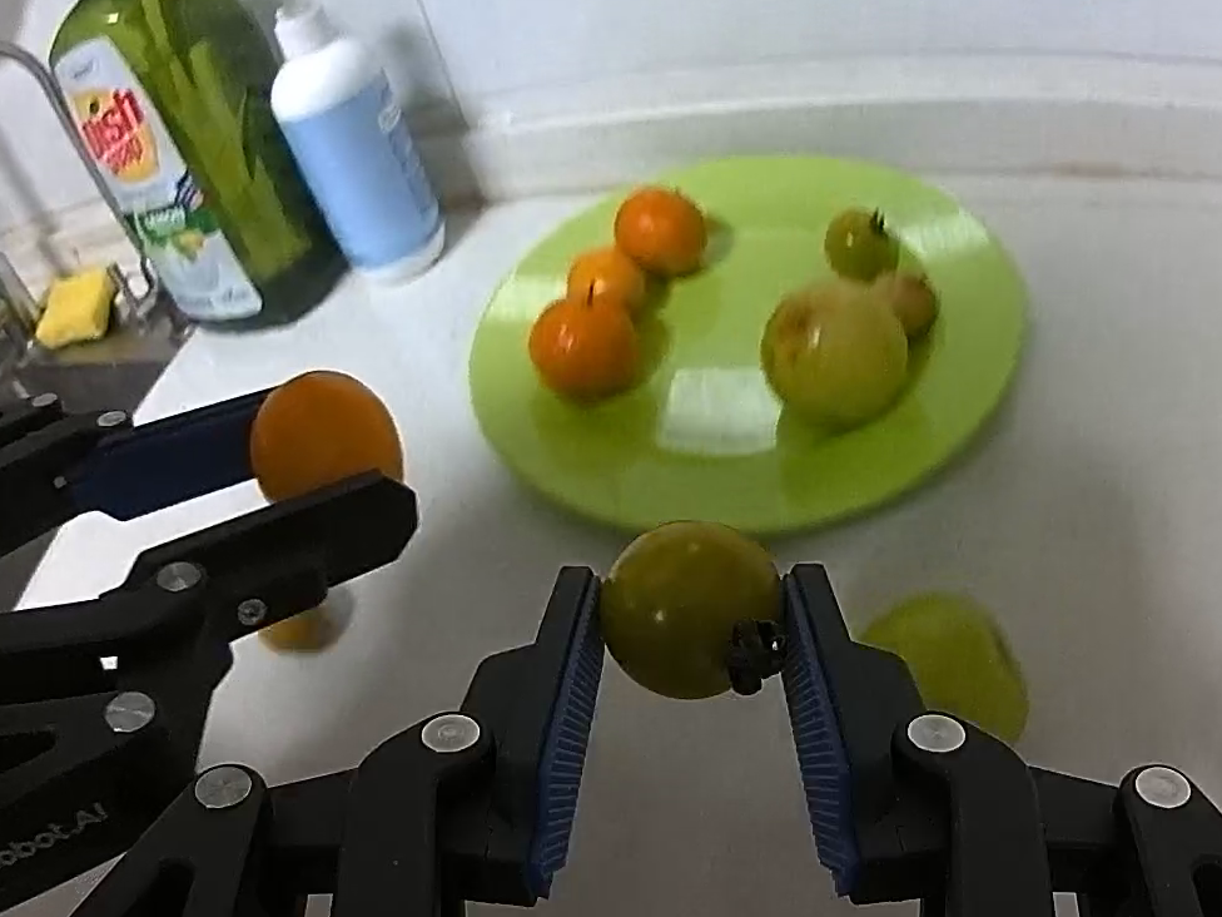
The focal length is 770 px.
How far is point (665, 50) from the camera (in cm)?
37.5
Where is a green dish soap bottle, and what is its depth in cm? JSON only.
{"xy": [160, 58], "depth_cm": 28.3}
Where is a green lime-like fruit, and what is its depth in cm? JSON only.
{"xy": [681, 589], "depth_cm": 10.7}
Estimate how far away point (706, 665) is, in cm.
10.7
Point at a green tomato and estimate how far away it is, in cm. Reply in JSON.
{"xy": [863, 249], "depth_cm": 30.5}
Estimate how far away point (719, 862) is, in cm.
17.4
